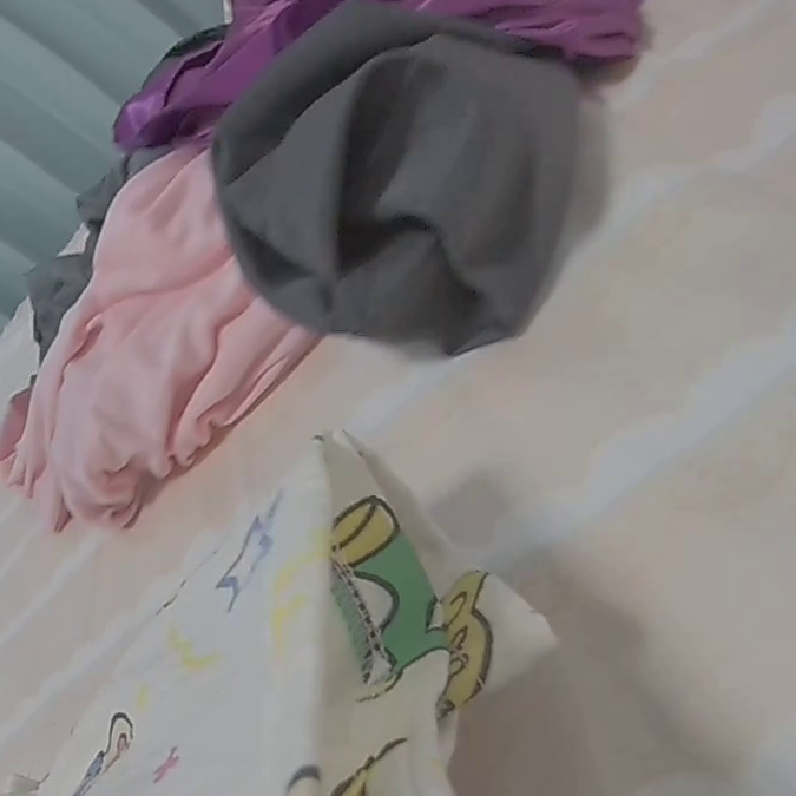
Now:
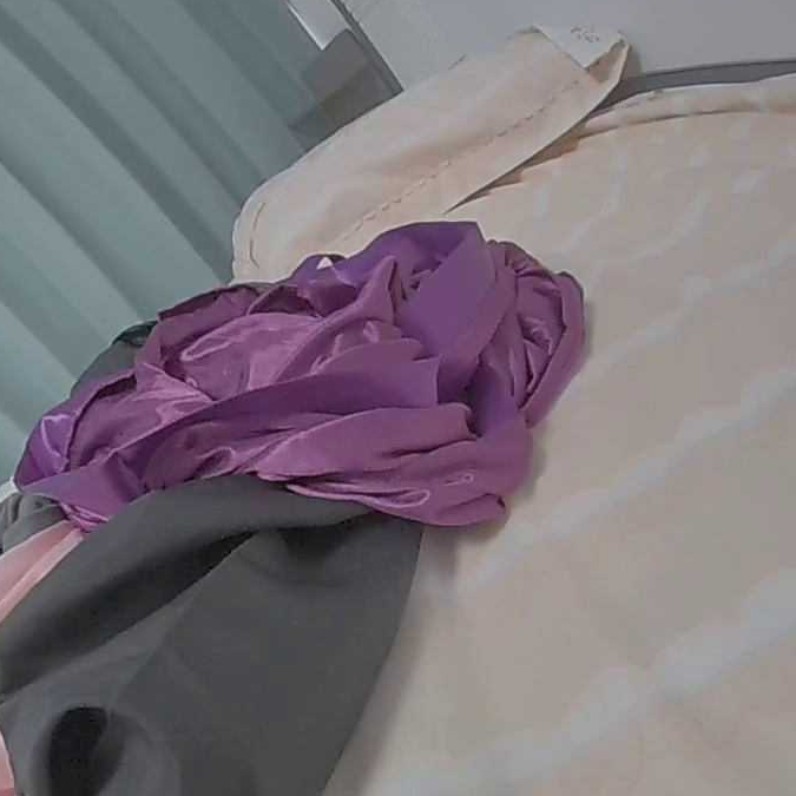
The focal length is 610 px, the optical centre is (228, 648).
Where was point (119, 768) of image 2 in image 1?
[408, 150]
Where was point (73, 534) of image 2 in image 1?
[208, 150]
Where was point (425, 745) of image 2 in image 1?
[643, 176]
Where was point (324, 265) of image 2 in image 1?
out of view
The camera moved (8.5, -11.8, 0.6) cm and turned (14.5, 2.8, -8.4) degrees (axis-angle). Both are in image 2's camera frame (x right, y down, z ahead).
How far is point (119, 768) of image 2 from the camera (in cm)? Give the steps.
In image 1: (408, 150)
Lens distortion: too large to triangulate
Depth by eye ~ 15.3 cm
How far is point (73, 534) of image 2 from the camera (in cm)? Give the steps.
In image 1: (208, 150)
Lens distortion: too large to triangulate
Depth by eye ~ 29.8 cm
